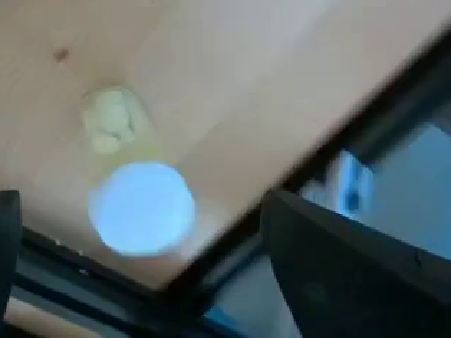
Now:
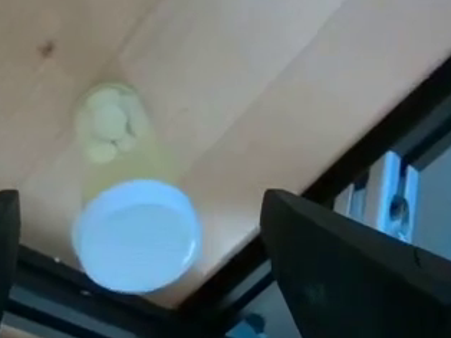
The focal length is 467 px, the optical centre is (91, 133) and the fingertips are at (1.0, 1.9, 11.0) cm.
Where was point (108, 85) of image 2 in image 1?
[113, 88]
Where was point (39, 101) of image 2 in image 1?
[52, 99]
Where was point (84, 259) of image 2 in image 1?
[88, 236]
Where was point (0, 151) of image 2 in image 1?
[17, 142]
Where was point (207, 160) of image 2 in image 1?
[194, 154]
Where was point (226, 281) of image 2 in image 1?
[204, 266]
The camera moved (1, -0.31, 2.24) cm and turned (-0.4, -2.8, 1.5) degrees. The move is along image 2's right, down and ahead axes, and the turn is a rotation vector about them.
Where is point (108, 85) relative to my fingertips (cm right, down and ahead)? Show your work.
Match in image 1: (113, 88)
Lens distortion: small
Corrected for the turn = (113, 88) rotated by (0.4, 2.8, -1.5) degrees = (135, 84)
Disparity in x = 135 − 108 = 27 px
Pixels from centre = 135 − 91 = 44 px
Depth = (focal length × move right − pixels from centre × move ahead) ÷ disparity = (467 × 1 − 44 × 2.24) ÷ 27 = (467 − 98.56) ÷ 27 = 368.44 ÷ 27 = 13.6 cm
Right of the camera = (x − centre x) × depth ÷ focal length = (108 − 91) × 13.6 ÷ 467 = 0.5 cm
Down from the camera = (y − centre y) × depth ÷ focal length = (85 − 133) × 13.6 ÷ 467 = -1.4 cm
From the fingertips = (right, down, depth) − fingertips = (0.5, -1.4, 13.6) − (1.0, 1.9, 11.0) = (-0.5, -3.3, 2.6) cm
Between the fingers? no
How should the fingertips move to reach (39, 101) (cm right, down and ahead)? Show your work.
Match in image 1: (52, 99)
Lens distortion: small
Corrected for the turn = (52, 99) rotated by (0.4, 2.8, -1.5) degrees = (74, 97)
Disparity in x = 74 − 39 = 35 px
Pixels from centre = 74 − 91 = -17 px
Depth = (focal length × move right − pixels from centre × move ahead) ÷ disparity = (467 × 1 − (-17) × 2.24) ÷ 35 = (467 − (-38.08)) ÷ 35 = 505.08 ÷ 35 = 14.4 cm
Right of the camera = (x − centre x) × depth ÷ focal length = (39 − 91) × 14.4 ÷ 467 = -1.6 cm
Down from the camera = (y − centre y) × depth ÷ focal length = (101 − 133) × 14.4 ÷ 467 = -1.0 cm
From the fingertips = (right, down, depth) − fingertips = (-1.6, -1.0, 14.4) − (1.0, 1.9, 11.0) = (-2.6, -2.9, 3.4) cm
Between the fingers? no
